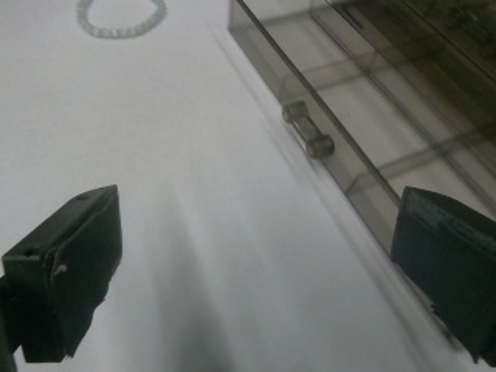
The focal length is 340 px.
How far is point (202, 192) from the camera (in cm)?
16.8
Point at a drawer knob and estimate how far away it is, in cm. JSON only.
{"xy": [309, 134], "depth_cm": 17.5}
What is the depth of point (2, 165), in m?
0.170
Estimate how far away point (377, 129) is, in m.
0.197
